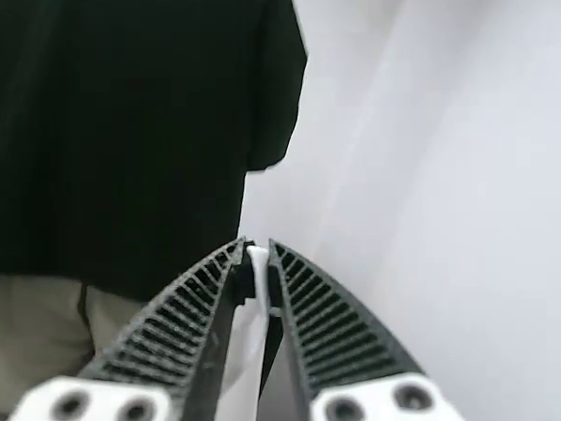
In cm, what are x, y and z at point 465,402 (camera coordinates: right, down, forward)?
(39.2, 40.8, 92.3)

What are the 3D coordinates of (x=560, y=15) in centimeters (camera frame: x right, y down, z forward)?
(58.3, -40.6, 89.3)

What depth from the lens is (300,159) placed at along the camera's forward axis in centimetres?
150.1

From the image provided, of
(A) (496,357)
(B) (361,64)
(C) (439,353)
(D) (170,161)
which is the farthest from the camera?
(B) (361,64)

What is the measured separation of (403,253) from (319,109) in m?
0.57

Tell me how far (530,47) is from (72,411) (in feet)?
3.71

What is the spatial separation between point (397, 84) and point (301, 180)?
445 mm

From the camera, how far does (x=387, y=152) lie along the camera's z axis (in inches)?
53.83

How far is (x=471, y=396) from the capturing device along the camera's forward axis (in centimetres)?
91.3

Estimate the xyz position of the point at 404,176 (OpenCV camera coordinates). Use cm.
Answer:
(37.2, -10.1, 128.6)

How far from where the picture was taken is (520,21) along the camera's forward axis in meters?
0.99

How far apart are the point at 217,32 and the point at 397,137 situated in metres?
0.93

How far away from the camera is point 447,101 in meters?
1.18

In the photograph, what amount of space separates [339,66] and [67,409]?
1.46m

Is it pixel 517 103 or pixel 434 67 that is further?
pixel 434 67

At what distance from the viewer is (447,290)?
1.05 m

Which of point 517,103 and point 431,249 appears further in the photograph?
point 431,249

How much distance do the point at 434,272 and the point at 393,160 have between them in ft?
1.30

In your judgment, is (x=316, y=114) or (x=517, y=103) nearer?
(x=517, y=103)

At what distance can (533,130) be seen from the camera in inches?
35.67

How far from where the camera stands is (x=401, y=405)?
7.7 centimetres

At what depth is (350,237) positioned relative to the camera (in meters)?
1.48

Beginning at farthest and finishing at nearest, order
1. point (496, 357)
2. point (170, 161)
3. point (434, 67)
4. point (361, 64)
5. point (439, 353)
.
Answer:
point (361, 64), point (434, 67), point (439, 353), point (496, 357), point (170, 161)
